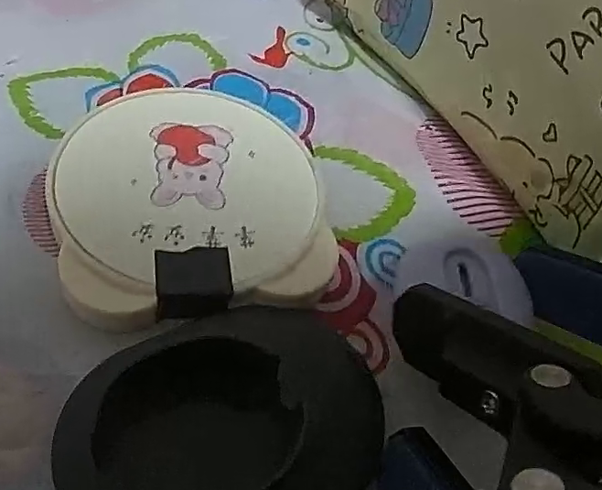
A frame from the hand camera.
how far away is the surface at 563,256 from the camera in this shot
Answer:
13.6 cm
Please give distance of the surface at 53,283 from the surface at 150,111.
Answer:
5.9 cm
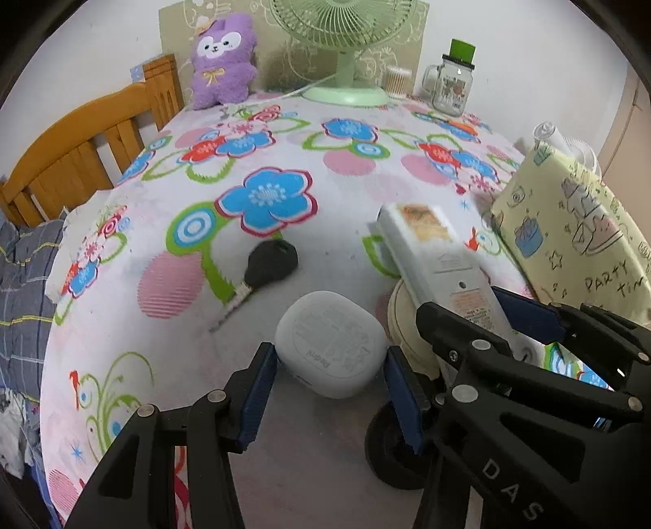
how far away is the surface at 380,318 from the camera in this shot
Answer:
14.2 cm
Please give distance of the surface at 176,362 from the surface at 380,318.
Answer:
12.2 cm
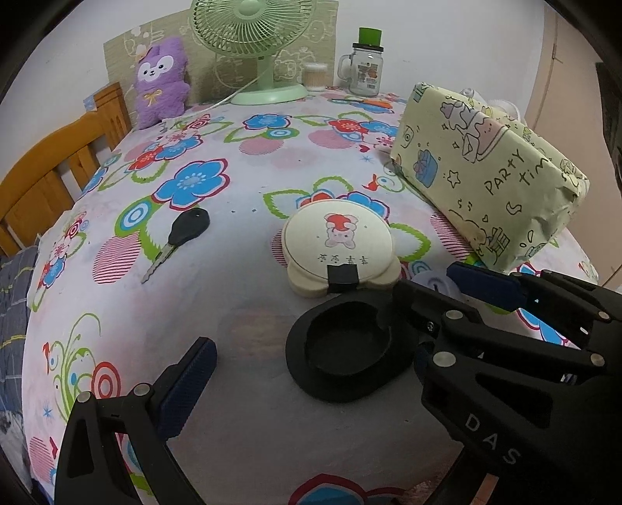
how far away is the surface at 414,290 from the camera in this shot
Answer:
10.3 cm
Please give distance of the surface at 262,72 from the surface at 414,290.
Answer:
52.1 cm
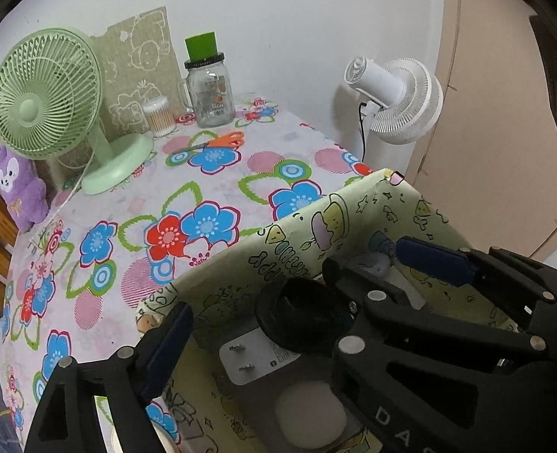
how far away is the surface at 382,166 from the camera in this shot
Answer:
115.5 cm
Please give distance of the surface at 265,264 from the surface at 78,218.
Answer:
37.3 cm
